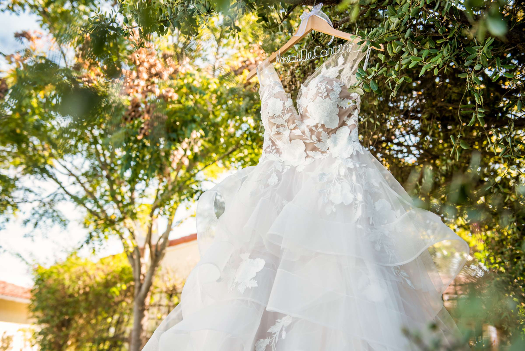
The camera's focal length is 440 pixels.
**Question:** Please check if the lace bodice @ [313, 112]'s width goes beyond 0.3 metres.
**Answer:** yep

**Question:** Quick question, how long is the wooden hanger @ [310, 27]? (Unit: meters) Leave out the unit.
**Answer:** 0.42

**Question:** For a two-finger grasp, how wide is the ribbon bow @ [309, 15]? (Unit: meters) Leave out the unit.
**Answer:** 0.12

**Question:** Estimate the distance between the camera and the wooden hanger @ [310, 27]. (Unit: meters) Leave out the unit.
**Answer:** 1.34

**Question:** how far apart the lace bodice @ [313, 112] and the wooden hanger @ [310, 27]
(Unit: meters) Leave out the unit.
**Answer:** 0.28

